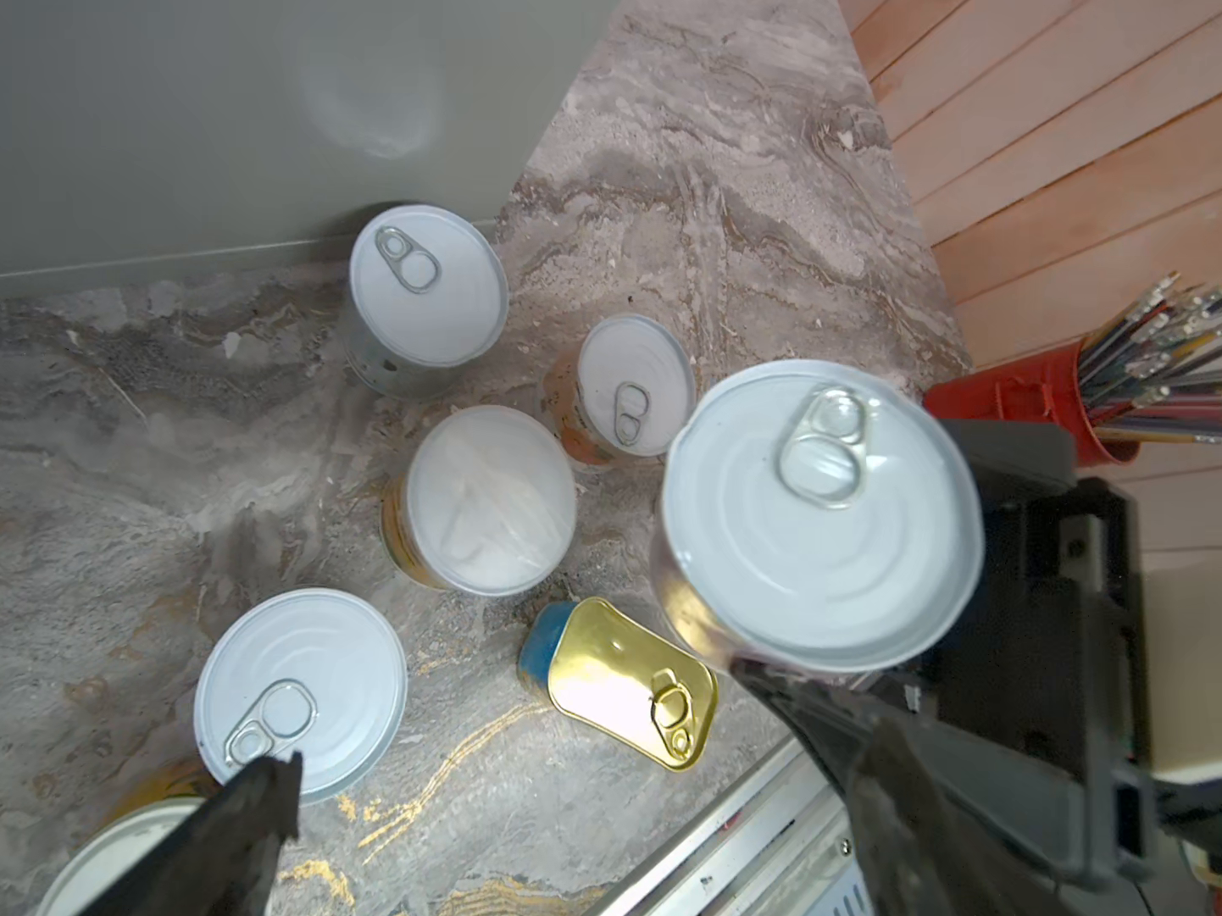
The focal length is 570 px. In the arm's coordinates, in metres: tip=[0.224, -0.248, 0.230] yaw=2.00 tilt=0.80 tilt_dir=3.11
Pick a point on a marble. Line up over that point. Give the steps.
Marble: pixel (58, 475)
Going straight down, the gripper lands at: (397, 673)
Error right in the image ~ -0.139 m
Error up in the image ~ 0.078 m
Image right, in the arm's axes = (cos(yaw), sin(yaw)) = (cos(2.00), sin(2.00)) = (-0.416, 0.909)
Image up, in the arm's axes = (-sin(yaw), cos(yaw)) = (-0.909, -0.416)
Move = error right * image right + error up * image up = -0.139 * (-0.416, 0.909) + 0.078 * (-0.909, -0.416) = (-0.013, -0.159) m
New position = tip + move = (0.224, -0.248) + (-0.013, -0.159) = (0.211, -0.407) m
Distance to move = sqrt((-0.013)**2 + (-0.159)**2) = 0.160 m
Lined up before moving (within 0.02 m)? 0.160 >= 0.02, so no
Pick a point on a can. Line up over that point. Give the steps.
Can: pixel (629, 684)
Going straight down, the gripper lands at: (397, 673)
Error right in the image ~ 0.119 m
Error up in the image ~ -0.012 m
Image right, in the arm's axes = (cos(yaw), sin(yaw)) = (cos(2.00), sin(2.00)) = (-0.416, 0.909)
Image up, in the arm's axes = (-sin(yaw), cos(yaw)) = (-0.909, -0.416)
Move = error right * image right + error up * image up = 0.119 * (-0.416, 0.909) + (-0.012) * (-0.909, -0.416) = (-0.039, 0.113) m
New position = tip + move = (0.224, -0.248) + (-0.039, 0.113) = (0.185, -0.135) m
Distance to move = sqrt((-0.039)**2 + 0.113**2) = 0.120 m
Lined up before moving (within 0.02 m)? 0.120 >= 0.02, so no
